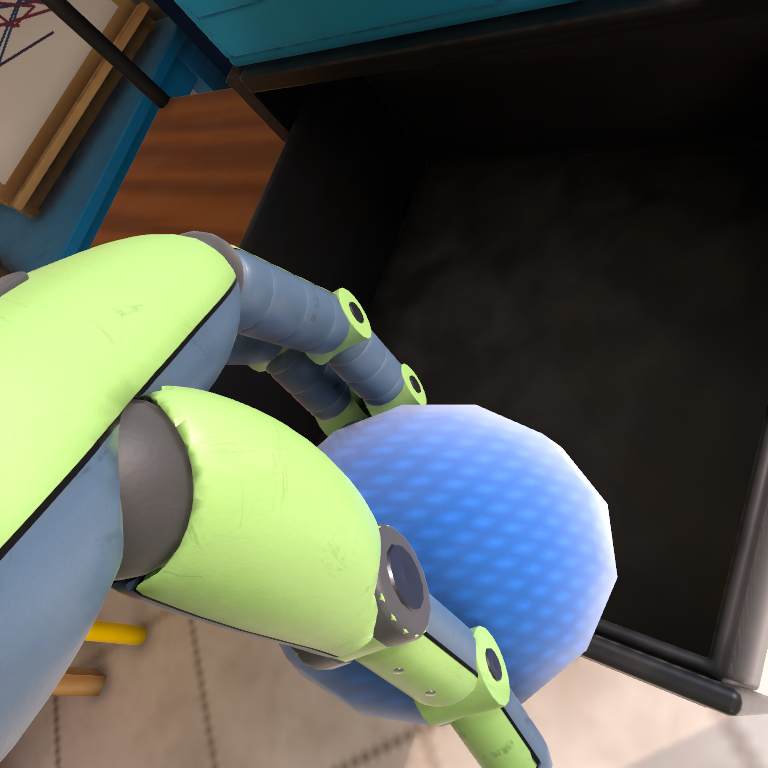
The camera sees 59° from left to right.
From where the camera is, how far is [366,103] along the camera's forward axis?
51.6 cm

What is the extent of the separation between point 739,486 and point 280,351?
0.29 m

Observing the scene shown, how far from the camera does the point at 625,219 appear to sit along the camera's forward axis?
46.5 cm

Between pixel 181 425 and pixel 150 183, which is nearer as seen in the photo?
pixel 181 425

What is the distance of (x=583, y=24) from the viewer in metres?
0.30

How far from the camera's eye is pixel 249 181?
0.69 m

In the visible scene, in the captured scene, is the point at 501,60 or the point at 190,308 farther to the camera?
the point at 501,60

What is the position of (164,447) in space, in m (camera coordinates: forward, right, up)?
(0.079, -0.026, -0.007)

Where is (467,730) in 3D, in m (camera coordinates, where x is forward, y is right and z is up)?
(0.146, 0.018, -0.075)

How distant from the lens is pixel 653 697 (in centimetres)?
72.6

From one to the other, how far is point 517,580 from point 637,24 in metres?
0.26

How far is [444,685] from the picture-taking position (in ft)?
0.44

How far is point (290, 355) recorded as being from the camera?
0.638 ft

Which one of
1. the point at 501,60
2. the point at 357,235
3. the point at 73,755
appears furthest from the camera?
the point at 73,755

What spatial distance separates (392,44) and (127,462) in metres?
0.35

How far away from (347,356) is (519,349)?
1.006ft

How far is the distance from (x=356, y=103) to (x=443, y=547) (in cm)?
43.5

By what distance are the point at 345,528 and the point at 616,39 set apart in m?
0.40

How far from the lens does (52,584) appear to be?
6.1 centimetres

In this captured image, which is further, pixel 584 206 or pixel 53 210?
pixel 53 210

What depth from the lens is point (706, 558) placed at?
36.1cm

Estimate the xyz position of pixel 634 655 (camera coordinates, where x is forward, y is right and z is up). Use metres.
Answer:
(0.216, 0.081, -0.087)

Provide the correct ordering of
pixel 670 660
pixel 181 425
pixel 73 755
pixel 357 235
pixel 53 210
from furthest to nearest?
1. pixel 73 755
2. pixel 53 210
3. pixel 357 235
4. pixel 670 660
5. pixel 181 425
